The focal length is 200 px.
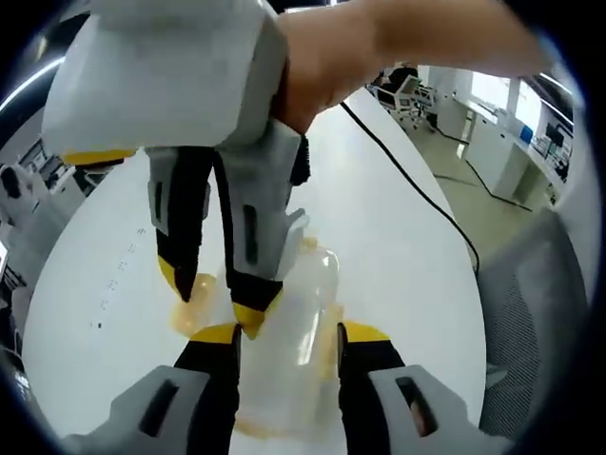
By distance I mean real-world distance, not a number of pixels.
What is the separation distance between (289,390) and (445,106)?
141.18 inches

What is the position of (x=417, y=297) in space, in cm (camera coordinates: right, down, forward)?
(14.0, 8.5, 20.7)

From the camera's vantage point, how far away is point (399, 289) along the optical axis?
0.713ft

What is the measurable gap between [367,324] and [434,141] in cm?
312.7

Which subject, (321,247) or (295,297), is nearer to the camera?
(295,297)

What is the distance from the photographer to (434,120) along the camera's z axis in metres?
2.392

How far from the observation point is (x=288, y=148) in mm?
72

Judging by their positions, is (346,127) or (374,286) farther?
(346,127)

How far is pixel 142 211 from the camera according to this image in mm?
371

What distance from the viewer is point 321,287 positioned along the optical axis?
9.16 inches

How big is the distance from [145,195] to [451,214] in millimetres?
702

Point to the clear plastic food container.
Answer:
(302, 327)

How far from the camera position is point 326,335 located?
19.4 cm

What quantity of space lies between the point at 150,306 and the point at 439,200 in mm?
515

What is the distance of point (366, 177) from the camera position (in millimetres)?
360

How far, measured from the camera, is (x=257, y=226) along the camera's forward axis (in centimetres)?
8.0

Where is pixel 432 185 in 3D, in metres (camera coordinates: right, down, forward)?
(0.260, -0.085, 0.338)
